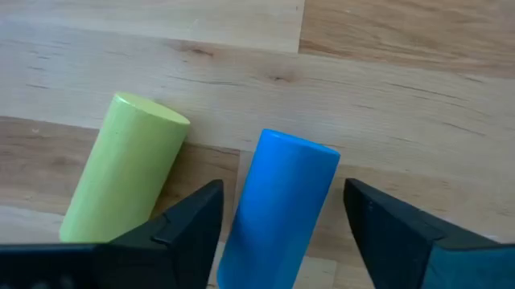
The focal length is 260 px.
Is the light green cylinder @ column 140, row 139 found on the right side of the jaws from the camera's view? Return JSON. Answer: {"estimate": false}
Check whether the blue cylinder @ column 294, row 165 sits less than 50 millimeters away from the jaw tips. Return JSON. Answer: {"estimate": true}
